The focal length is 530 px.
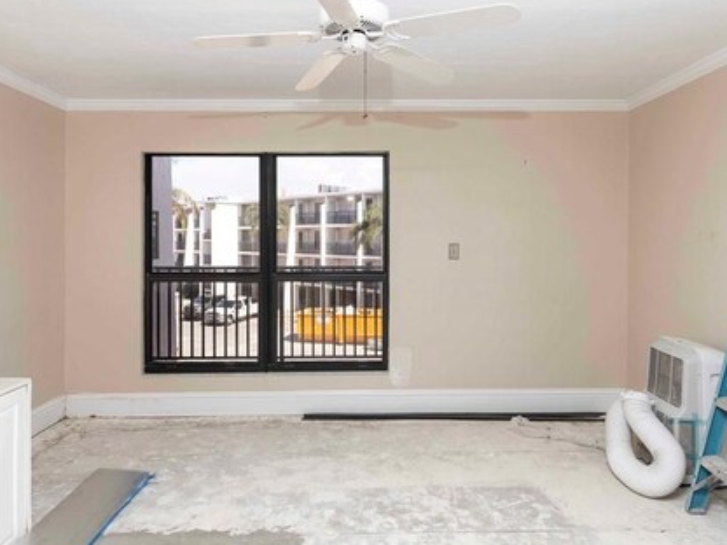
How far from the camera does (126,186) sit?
406cm

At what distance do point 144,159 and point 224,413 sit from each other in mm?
2097

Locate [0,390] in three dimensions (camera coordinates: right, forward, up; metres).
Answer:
(-1.60, 2.32, -0.51)

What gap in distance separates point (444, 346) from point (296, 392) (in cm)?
123

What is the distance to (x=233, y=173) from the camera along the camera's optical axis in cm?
416

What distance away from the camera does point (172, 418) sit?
4127 mm

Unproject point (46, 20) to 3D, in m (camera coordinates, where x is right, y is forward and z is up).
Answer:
(-1.55, 2.47, 1.24)

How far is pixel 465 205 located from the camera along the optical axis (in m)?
4.18

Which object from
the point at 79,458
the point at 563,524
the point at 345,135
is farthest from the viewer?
the point at 345,135

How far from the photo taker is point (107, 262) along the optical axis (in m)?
4.10

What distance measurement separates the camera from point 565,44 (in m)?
2.84

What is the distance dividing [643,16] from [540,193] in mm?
1813

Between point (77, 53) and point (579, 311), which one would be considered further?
point (579, 311)

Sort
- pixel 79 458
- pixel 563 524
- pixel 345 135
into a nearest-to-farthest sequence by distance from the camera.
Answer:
pixel 563 524 → pixel 79 458 → pixel 345 135

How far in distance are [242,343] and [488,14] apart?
127 inches

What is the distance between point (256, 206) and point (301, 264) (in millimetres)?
589

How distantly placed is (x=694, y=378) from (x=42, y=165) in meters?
4.45

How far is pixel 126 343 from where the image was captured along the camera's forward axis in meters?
4.14

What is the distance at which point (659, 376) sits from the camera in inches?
129

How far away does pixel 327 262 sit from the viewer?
4239 mm

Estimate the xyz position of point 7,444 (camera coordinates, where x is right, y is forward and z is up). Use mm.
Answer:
(-1568, 2332, -752)

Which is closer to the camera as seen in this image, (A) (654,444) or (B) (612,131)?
(A) (654,444)

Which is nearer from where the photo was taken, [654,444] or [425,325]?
[654,444]
